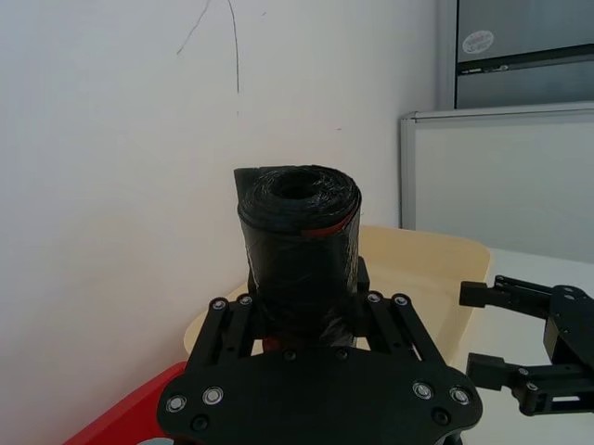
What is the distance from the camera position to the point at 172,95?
34.1 cm

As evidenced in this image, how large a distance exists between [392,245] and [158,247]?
0.32m

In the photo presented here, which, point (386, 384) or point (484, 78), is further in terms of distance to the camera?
point (484, 78)

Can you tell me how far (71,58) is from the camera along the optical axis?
265 mm

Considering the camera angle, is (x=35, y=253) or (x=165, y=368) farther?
(x=165, y=368)

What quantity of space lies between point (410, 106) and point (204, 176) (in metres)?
0.70

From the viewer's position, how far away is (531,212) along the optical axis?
80.8 cm

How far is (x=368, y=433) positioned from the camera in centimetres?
9.8

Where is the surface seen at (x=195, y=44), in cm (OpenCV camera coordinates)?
(-9.8, -17.4, 35.2)

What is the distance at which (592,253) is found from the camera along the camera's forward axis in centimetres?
77.6

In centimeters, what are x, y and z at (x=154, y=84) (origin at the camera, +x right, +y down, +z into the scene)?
(-12.6, -12.4, 32.4)

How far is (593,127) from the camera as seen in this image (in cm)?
70.6

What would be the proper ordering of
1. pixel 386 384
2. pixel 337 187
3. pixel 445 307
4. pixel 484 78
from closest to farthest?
pixel 386 384
pixel 337 187
pixel 445 307
pixel 484 78

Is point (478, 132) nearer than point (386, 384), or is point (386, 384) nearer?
point (386, 384)

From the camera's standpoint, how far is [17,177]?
250 millimetres

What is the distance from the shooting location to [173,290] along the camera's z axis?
0.38 metres

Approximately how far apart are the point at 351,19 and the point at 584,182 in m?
0.58

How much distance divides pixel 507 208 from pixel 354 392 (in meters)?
0.86

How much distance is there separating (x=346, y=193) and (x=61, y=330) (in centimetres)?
27.8

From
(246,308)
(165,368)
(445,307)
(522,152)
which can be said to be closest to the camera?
(246,308)

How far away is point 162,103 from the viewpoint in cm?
33.4

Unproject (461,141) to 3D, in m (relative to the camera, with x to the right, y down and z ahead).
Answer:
(0.379, -0.189, 0.831)

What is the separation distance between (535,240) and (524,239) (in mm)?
22
